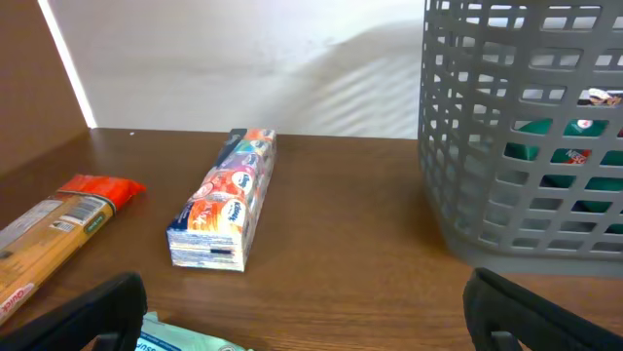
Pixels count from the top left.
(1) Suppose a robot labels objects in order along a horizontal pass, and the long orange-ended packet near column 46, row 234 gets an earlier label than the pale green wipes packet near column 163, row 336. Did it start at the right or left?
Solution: left
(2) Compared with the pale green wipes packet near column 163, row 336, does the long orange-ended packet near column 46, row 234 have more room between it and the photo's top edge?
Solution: no
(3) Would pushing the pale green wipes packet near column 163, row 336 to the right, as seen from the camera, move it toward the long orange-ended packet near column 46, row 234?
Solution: no
